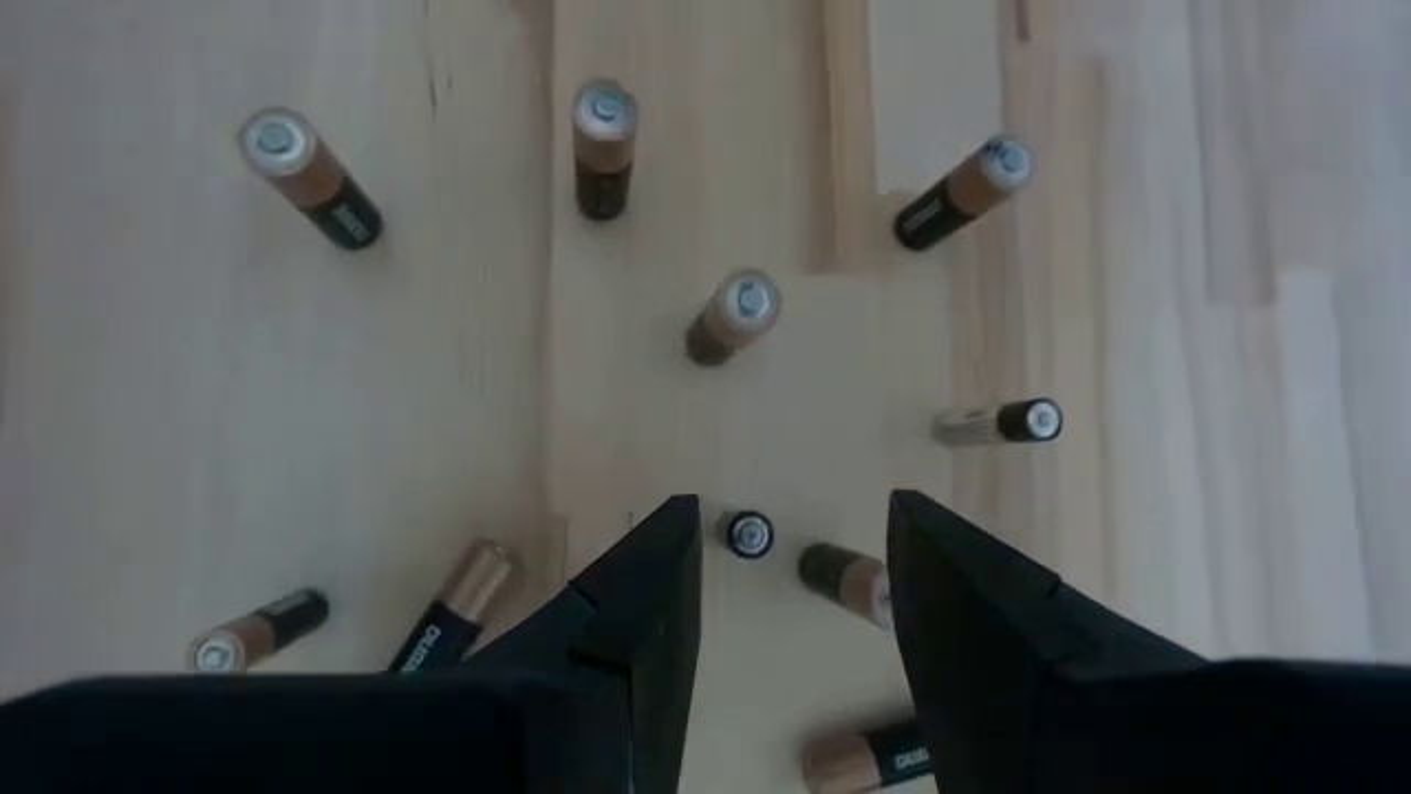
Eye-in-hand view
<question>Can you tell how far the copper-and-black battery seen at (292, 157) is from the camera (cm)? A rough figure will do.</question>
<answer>Approximately 13 centimetres</answer>
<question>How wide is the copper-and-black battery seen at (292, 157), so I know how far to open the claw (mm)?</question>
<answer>Approximately 13 millimetres</answer>
